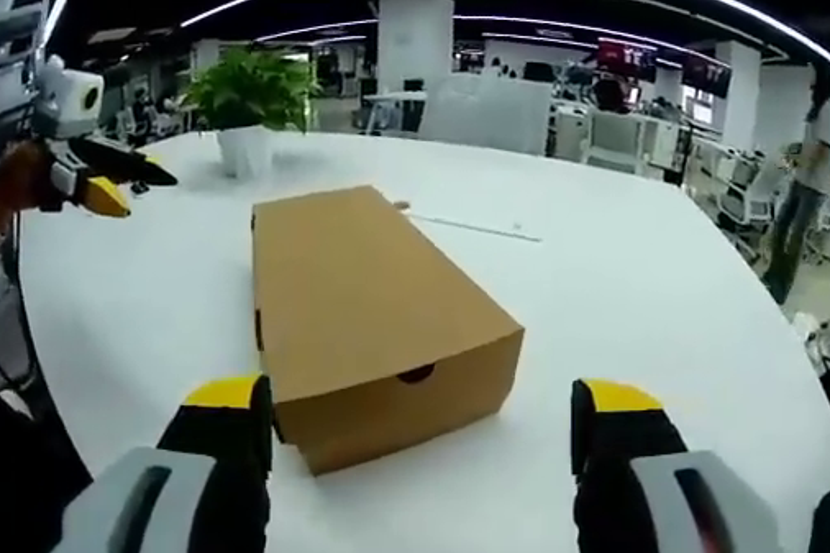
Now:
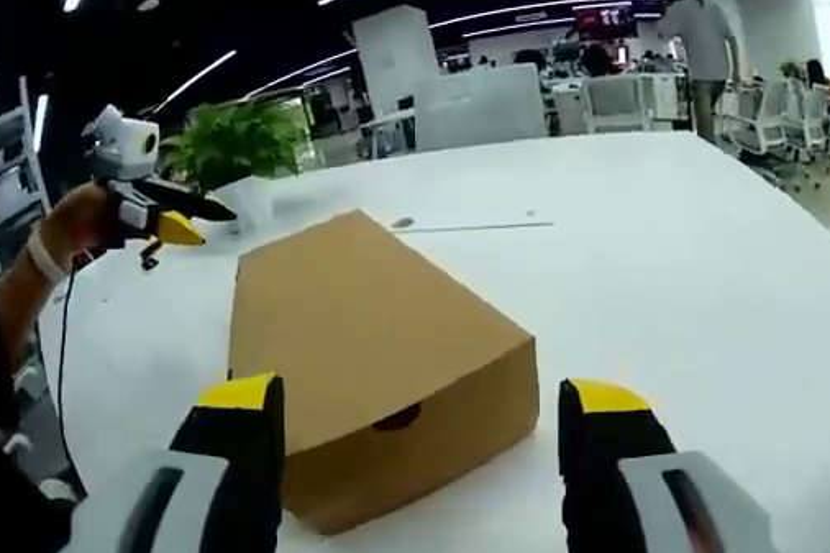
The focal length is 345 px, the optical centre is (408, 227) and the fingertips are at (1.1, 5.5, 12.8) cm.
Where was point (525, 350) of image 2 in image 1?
[515, 338]
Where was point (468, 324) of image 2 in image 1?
[467, 308]
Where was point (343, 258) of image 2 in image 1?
[354, 227]
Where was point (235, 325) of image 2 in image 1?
[253, 269]
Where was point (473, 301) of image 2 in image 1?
[473, 289]
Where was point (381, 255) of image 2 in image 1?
[390, 232]
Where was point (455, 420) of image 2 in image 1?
[446, 385]
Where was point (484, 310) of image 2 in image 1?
[483, 299]
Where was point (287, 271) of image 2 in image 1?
[306, 229]
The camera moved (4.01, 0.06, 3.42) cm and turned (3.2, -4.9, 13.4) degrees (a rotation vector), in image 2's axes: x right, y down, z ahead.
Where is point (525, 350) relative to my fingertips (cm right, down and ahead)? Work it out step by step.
Same point in image 1: (515, 338)
Lens distortion: small
Without the rotation = (515, 338) rotated by (-3.2, 4.9, -13.4) degrees = (577, 331)
Parallax in x = 577 - 525 = 52 px
Pixels from centre = 577 - 408 = 169 px
Depth = (focal length × move right - pixels from centre × move ahead) / parallax = (345 × 4.01 - 169 × 3.42) / 52 = (1383.45 - 577.98) / 52 = 805.47 / 52 = 15.5 cm
Right of the camera ≈ 5.7 cm
Down from the camera ≈ 6.0 cm
Offset = (right, down, depth) - fingertips = (5.7, 6.0, 15.5) - (1.1, 5.5, 12.8) = (4.6, 0.5, 2.7) cm
Would closing now pinch that exact spot? no
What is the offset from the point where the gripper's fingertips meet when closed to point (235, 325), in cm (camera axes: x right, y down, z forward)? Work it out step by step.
Same point in image 1: (253, 269)
Lens distortion: too large to triangulate
Depth ≈ 22.3 cm
Right of the camera ≈ -12.7 cm
Down from the camera ≈ 7.2 cm
Offset = (right, down, depth) - fingertips = (-12.7, 7.2, 22.3) - (1.1, 5.5, 12.8) = (-13.8, 1.7, 9.5) cm
Would closing now pinch that exact spot? no
